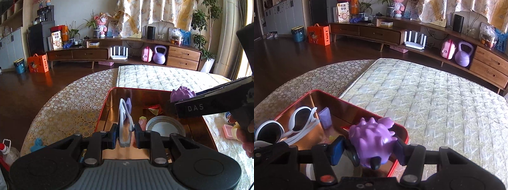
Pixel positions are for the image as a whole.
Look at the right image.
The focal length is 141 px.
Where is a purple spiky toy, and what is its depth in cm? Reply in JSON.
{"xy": [372, 141], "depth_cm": 11.5}
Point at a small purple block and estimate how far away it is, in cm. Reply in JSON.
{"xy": [325, 117], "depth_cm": 22.9}
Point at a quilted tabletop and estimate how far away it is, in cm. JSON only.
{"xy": [438, 99], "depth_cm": 31.8}
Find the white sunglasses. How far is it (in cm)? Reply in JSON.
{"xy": [269, 132], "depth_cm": 14.0}
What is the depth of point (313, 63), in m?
1.55
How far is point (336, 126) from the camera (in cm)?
24.9
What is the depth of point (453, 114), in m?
0.28
